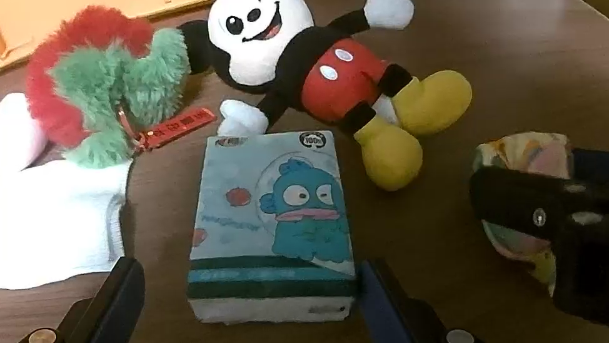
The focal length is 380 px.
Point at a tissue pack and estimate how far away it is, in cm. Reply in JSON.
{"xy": [271, 253], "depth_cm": 11.5}
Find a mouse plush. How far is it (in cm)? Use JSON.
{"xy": [260, 39], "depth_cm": 18.5}
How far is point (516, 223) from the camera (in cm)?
9.4
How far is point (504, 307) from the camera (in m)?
0.116
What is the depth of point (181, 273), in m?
0.144
